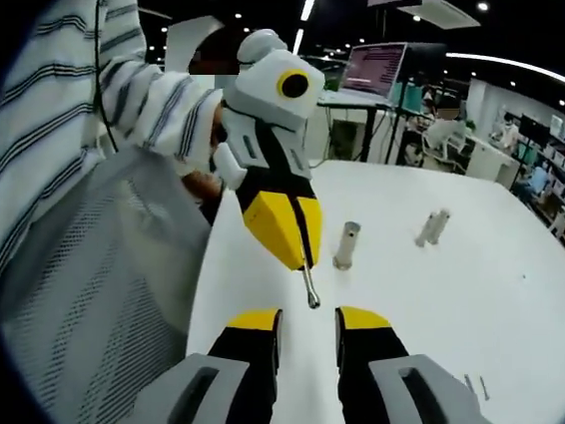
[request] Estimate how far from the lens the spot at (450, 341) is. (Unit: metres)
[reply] 0.153 metres
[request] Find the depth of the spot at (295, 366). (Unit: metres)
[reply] 0.160 metres
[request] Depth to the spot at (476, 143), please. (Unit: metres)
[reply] 2.064 metres
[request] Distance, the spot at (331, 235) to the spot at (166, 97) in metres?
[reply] 0.302 metres
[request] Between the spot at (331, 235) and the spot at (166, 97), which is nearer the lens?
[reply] The spot at (166, 97)
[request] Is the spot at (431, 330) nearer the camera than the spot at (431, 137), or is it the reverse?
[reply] The spot at (431, 330)
